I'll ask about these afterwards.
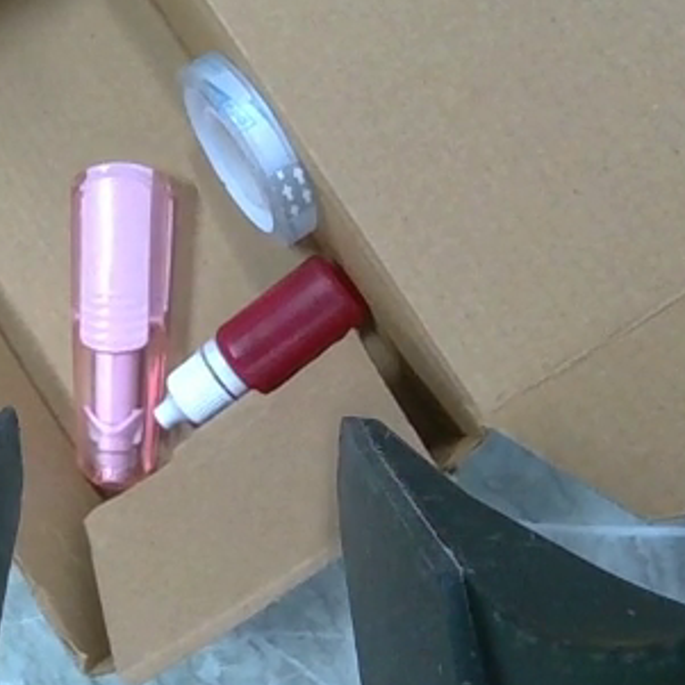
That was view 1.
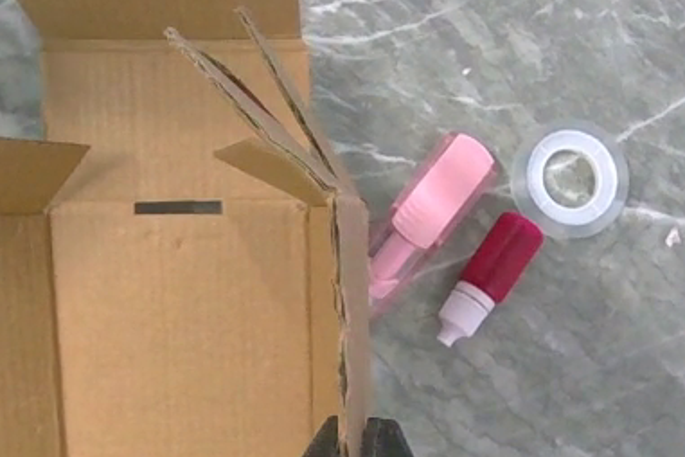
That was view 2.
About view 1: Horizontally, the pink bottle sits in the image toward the left.
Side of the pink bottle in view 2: right.
